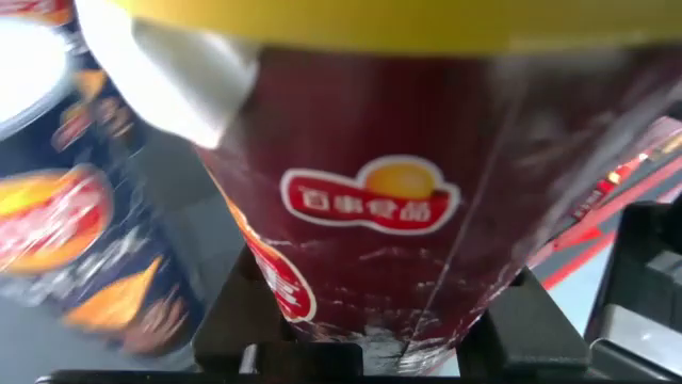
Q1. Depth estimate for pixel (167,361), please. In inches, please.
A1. 9.2 inches.

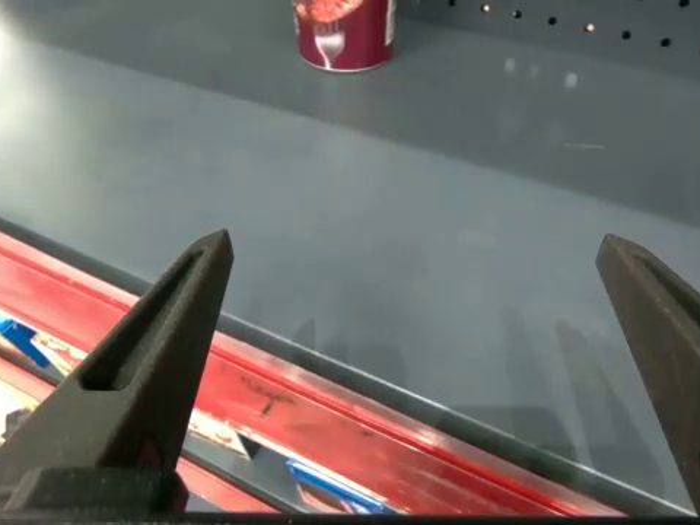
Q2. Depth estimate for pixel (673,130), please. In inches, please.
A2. 12.8 inches.

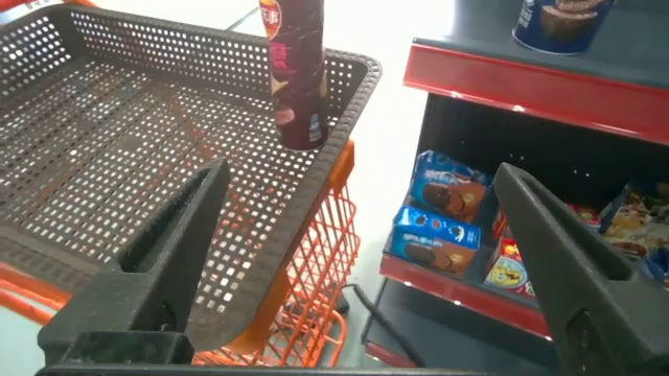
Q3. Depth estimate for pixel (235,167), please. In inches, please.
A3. 15.9 inches.

